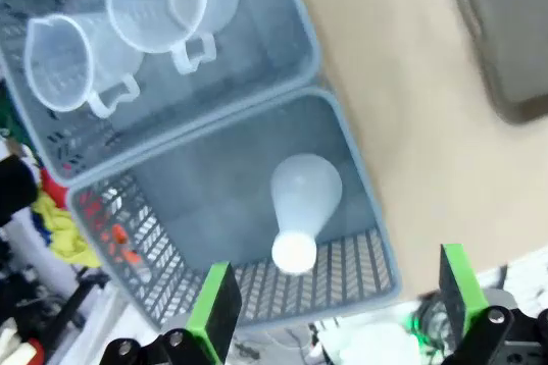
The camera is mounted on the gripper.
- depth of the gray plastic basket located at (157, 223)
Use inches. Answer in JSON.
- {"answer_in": 18.7}
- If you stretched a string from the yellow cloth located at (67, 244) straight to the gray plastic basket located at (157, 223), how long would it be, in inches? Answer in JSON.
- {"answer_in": 48.3}
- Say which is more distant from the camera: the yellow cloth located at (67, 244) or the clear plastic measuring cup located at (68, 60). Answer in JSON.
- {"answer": "yellow cloth"}
